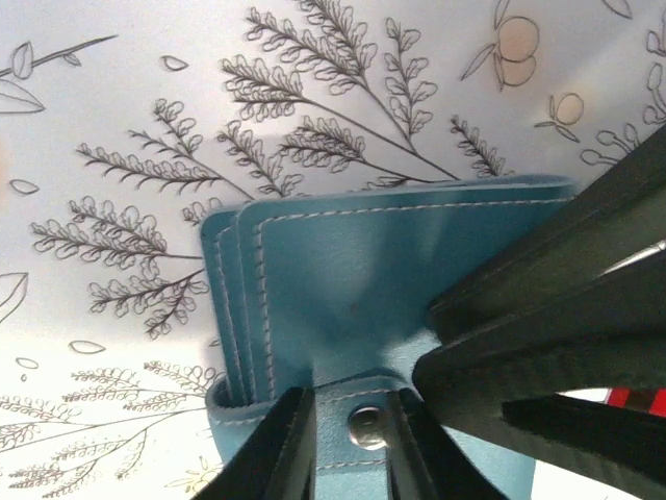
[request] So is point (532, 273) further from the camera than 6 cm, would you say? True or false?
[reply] True
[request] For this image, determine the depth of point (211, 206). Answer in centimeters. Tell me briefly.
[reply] 9.4 cm from the camera.
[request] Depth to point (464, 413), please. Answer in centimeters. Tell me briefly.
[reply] That's 8.0 cm.
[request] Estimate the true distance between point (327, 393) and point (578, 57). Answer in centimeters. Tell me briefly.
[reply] Straight line: 9.0 cm.
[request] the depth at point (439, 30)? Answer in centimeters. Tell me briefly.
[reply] The depth is 8.8 cm.
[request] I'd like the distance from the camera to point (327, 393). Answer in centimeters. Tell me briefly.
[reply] 9.6 cm from the camera.
